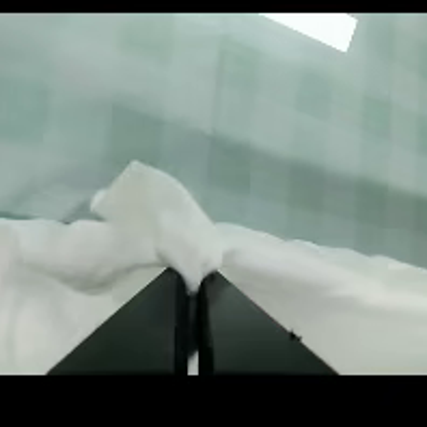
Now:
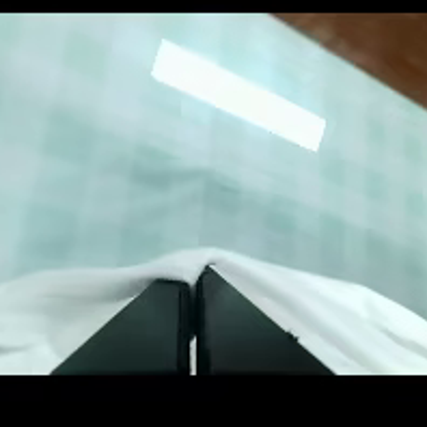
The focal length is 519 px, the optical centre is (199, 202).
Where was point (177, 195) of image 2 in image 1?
[181, 63]
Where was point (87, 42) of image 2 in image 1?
out of view
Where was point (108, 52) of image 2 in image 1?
out of view
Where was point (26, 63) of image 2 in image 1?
out of view
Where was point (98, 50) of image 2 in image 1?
out of view
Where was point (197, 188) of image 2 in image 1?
[206, 56]
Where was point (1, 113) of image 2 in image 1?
out of view
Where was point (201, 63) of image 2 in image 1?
out of view
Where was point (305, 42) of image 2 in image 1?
out of view
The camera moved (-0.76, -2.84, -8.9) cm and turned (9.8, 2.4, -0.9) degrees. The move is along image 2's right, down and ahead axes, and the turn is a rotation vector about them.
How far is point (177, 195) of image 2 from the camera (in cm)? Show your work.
In image 1: (181, 63)
Lens distortion: small
Corrected for the turn = (181, 63) rotated by (-9.8, -2.4, 0.9) degrees = (161, 154)
Parallax in y = 154 - 195 = -41 px
Pixels from centre = 154 - 202 = -48 px
Depth = (focal length * move down - pixels from centre * move ahead) / parallax = (519 * (-2.84) - (-48) * (-8.9)) / (-41) = (-1473.96 - 427.2) / (-41) = -1901.16 / (-41) = 46.4 cm
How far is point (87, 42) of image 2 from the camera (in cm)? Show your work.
In image 1: out of view, so can't triangulate
Depth: about 44.3 cm
